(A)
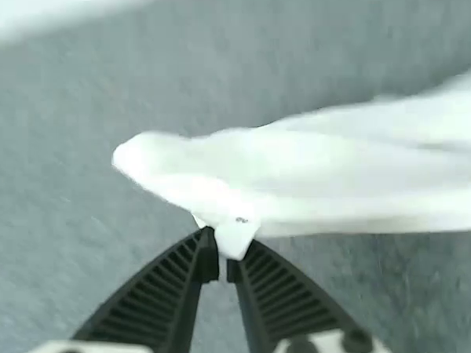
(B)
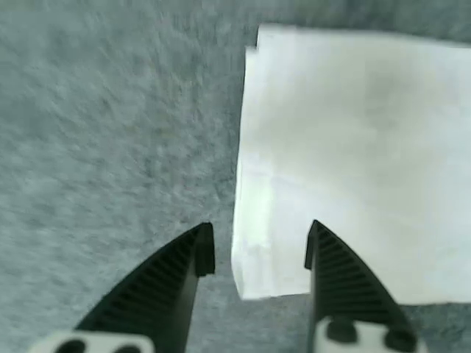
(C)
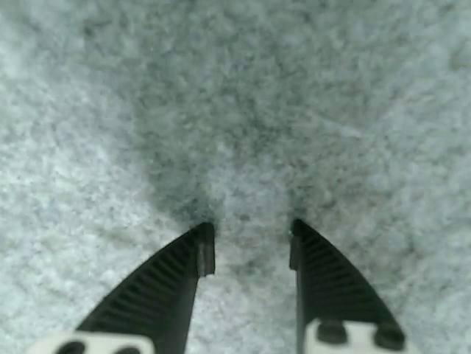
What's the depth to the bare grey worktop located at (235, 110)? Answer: 0.090 metres
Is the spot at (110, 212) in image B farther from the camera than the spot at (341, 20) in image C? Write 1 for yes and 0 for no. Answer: 1
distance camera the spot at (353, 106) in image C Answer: 0.092 metres
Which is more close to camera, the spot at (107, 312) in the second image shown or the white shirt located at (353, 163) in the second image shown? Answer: the spot at (107, 312) in the second image shown
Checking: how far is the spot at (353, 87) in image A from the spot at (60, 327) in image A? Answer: 0.365 metres
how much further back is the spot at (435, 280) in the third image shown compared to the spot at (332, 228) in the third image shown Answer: 0.021 metres
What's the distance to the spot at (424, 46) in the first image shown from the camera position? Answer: 0.342 metres
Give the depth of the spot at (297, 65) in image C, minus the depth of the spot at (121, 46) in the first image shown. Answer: -0.316 metres
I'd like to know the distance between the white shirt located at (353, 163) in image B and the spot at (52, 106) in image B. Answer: 0.169 metres
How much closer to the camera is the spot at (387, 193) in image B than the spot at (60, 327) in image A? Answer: 0.151 metres
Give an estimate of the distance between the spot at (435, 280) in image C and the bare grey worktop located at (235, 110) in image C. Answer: 0.114 metres
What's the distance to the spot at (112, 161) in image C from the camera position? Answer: 0.096 metres
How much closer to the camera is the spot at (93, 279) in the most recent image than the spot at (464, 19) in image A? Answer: 0.217 metres
